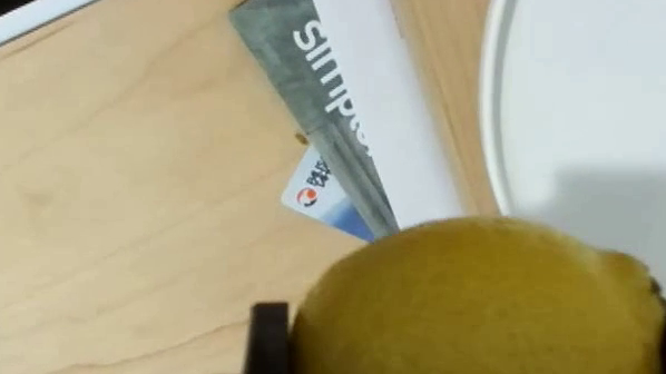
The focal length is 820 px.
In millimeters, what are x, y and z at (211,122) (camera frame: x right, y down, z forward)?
(-49, -25, 328)

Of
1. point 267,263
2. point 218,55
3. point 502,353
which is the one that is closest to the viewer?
point 502,353

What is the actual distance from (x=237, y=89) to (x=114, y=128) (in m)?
0.051

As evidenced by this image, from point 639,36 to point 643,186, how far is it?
2.47 inches

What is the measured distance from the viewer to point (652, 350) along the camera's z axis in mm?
149

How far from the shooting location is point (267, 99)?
330 mm

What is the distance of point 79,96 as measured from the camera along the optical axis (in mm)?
314

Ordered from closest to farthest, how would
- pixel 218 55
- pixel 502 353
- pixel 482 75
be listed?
pixel 502 353
pixel 482 75
pixel 218 55

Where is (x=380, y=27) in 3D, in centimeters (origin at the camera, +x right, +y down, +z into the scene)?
(1.8, -6.1, 32.0)

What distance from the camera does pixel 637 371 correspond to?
0.145 m

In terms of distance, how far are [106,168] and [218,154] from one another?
0.045 m

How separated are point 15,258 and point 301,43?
14.5cm

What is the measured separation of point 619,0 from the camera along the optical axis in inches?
11.83

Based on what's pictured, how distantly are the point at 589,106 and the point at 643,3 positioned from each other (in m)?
0.040

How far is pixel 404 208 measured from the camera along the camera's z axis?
356 mm

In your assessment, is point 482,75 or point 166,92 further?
point 166,92

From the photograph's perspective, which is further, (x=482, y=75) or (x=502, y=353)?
(x=482, y=75)

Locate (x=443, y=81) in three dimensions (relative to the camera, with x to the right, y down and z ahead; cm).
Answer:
(4.1, -3.9, 31.0)

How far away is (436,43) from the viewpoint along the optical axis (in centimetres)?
30.2

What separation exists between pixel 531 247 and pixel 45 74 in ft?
0.704

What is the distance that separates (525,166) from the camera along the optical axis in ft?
1.053

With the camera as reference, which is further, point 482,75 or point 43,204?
point 43,204

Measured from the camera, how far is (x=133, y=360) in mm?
364
